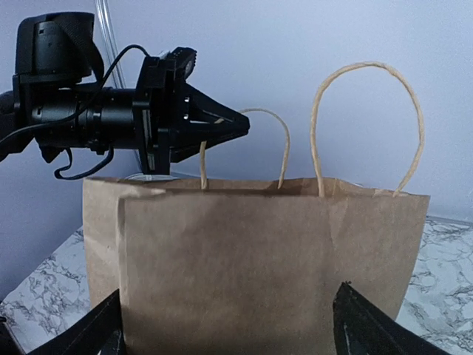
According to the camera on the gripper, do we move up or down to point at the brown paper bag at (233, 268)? Should be up.
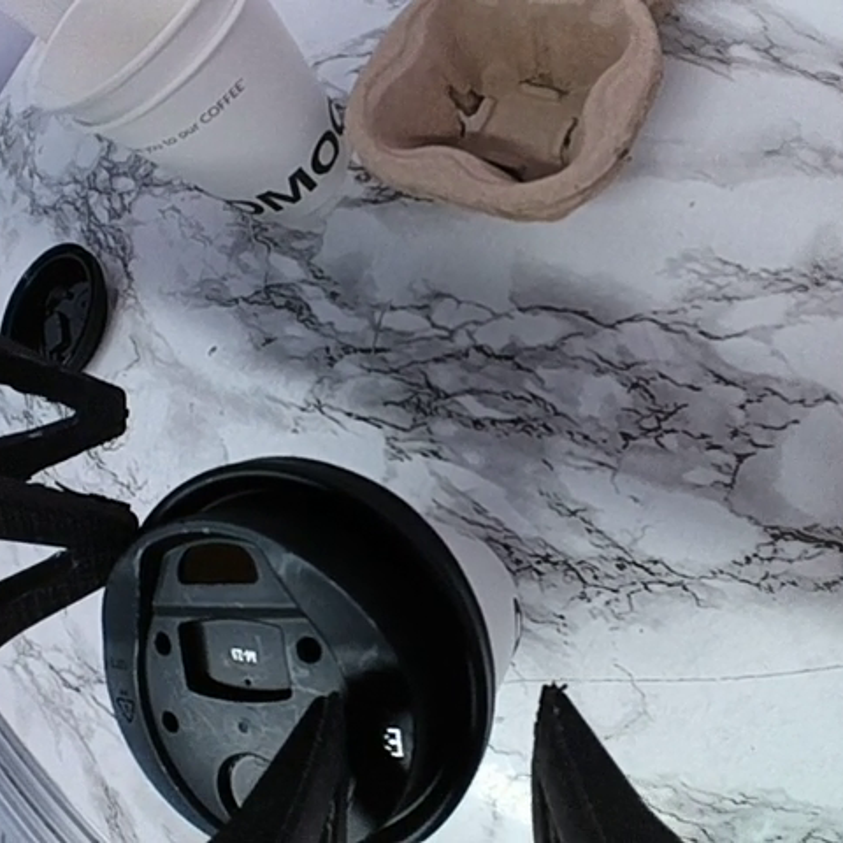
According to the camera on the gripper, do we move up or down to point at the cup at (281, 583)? Should be up.
